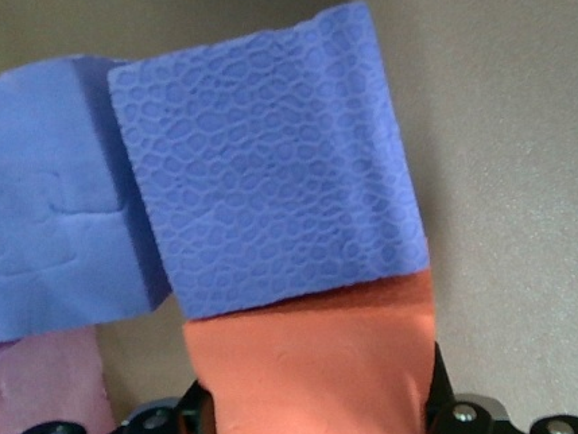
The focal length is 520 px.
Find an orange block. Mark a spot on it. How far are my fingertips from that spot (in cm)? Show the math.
Where the fingertips would meet: pixel (328, 364), depth ≈ 16.4 cm
Orange block: pixel (319, 378), depth ≈ 11.9 cm
Forward = object depth − fingertip depth = 11.9 − 16.4 = -4.5 cm
Right of the fingertips ≈ 0.1 cm
Down from the fingertips ≈ -1.3 cm
Distance = √(forward² + right² + down²) = √((-4.5)² + 0.1² + (-1.3)²) = 4.7 cm
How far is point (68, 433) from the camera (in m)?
0.11
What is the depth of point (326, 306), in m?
0.12
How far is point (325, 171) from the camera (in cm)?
11.1
